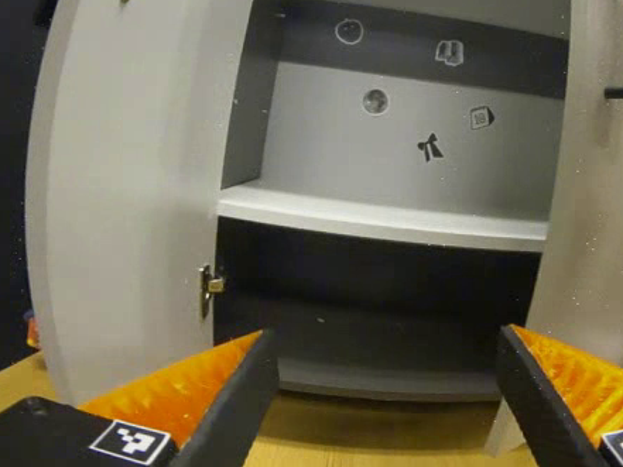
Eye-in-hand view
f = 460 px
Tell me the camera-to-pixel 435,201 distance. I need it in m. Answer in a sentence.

Measured from the camera, pixel 435,201 is 0.662 meters away.

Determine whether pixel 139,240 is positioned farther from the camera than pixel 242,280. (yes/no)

no

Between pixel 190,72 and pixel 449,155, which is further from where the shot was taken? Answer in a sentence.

Of the two, pixel 449,155 and pixel 190,72, the farther is pixel 449,155.

